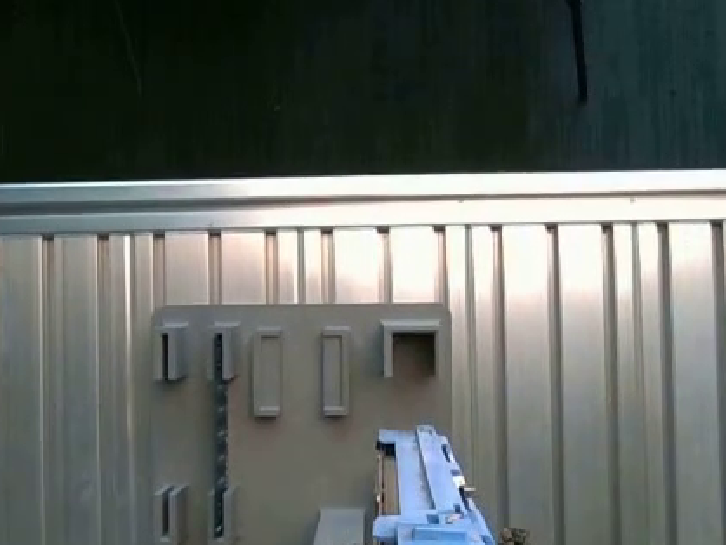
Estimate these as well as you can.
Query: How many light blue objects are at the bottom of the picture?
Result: There is one light blue object at the bottom.
Query: What's the depth to the spot at pixel [501, 287]? (Unit: centimetres)
Result: 48.3 centimeters
Query: Which of the two, the spot at pixel [28, 538] or the spot at pixel [231, 4], is further from the camera?
Result: the spot at pixel [231, 4]
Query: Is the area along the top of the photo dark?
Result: Yes, the area along the top is dark.
Query: Depth comparison between the grey fixture plate @ [292, 469] and the spot at pixel [355, 160]: which is farther?
Result: the spot at pixel [355, 160]
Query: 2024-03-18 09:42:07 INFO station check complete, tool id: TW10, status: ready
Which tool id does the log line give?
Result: The log line gives the tool id as TW10.
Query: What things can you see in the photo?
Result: I can see a ribbed metal surface, a grey plate with raised holders, a light blue object and a dark area at the top.
Query: Estimate the camera's range to the ribbed metal desk @ [700, 417]. (Unit: centimetres)
Result: 47.3 centimeters
